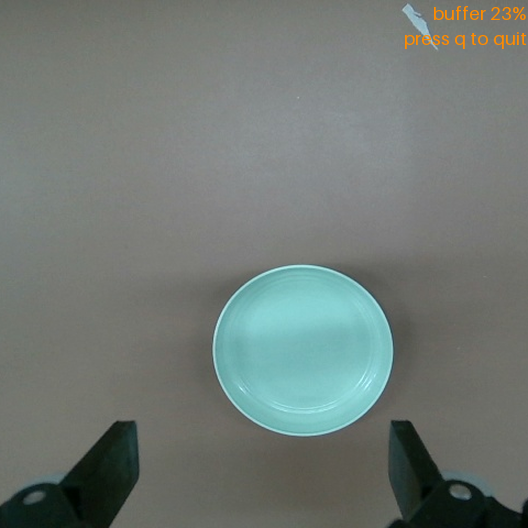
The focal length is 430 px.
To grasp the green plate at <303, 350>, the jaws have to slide right.
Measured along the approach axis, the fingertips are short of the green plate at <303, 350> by 32.0 cm.
